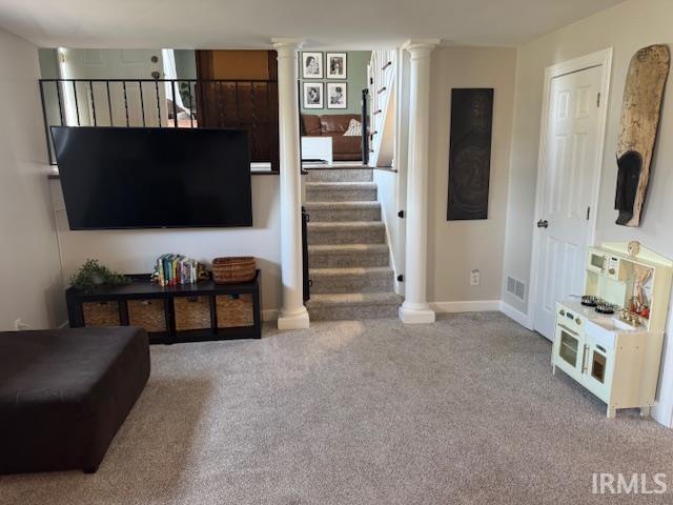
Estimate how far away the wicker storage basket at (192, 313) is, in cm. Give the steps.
Edges: (174, 313), (210, 313)
Real size ~ 29.0 cm
Size in the image = 210 - 174 = 36 px
Focal length ~ 480 px
Distance = focal length * real size / size in the image = 480 * 29.0 / 36 = 386.7 cm
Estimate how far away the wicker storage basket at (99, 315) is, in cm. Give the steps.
Edges: (82, 313), (119, 313)
Real size ~ 28.6 cm
Size in the image = 119 - 82 = 37 px
Distance = focal length * real size / size in the image = 480 * 28.6 / 37 = 371.0 cm
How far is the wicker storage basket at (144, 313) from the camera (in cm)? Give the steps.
Edges: (128, 315), (165, 315)
Real size ~ 29.7 cm
Size in the image = 165 - 128 = 37 px
Distance = focal length * real size / size in the image = 480 * 29.7 / 37 = 385.3 cm
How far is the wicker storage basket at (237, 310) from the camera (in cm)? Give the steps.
Edges: (216, 311), (253, 310)
Real size ~ 30.4 cm
Size in the image = sqrt((253 - 216)**2 + (311 - 310)**2) = 37 px
Distance = focal length * real size / size in the image = 480 * 30.4 / 37 = 394.4 cm
